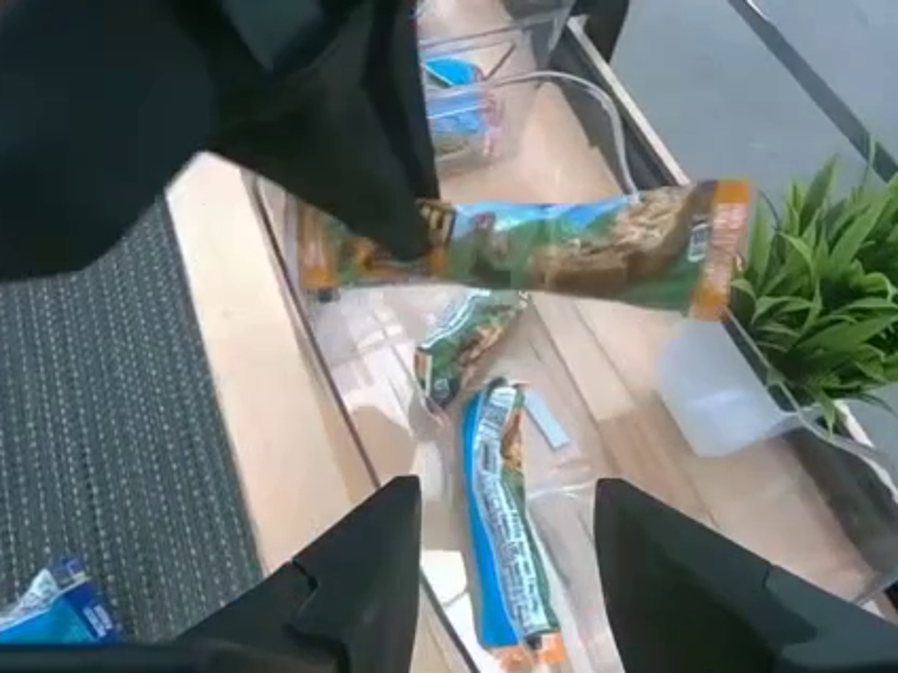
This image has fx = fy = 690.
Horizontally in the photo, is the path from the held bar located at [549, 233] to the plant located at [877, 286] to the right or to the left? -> Right.
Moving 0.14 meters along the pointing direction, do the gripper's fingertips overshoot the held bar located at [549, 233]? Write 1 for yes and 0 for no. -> 1
